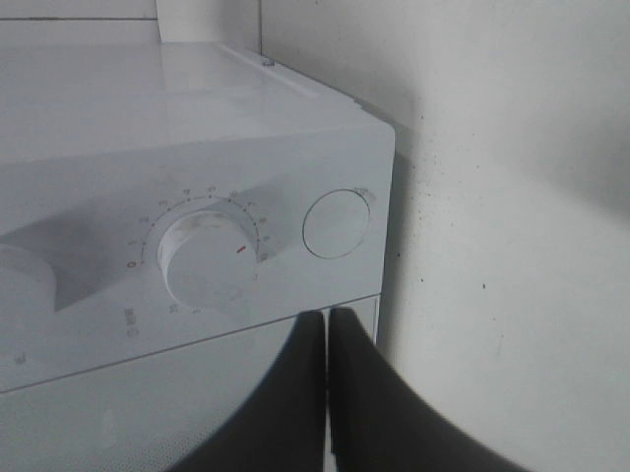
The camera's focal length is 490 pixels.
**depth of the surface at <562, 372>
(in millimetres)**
It's about 169 millimetres away.

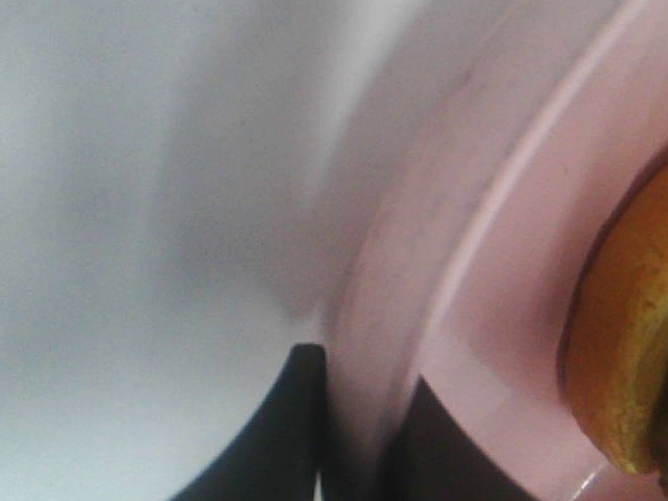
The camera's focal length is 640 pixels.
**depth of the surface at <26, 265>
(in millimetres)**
It's about 101 millimetres away.

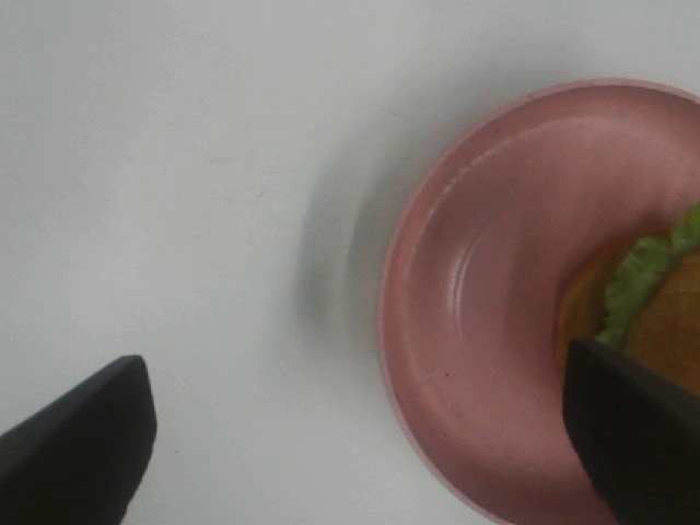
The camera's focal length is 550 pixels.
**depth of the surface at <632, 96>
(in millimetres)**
It's about 234 millimetres away.

